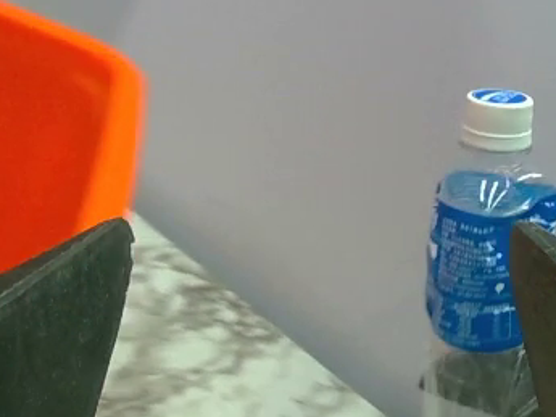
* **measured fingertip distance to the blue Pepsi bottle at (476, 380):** 19 cm.
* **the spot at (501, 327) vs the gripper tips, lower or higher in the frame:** Lower.
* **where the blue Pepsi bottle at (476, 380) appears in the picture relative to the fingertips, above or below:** Below.
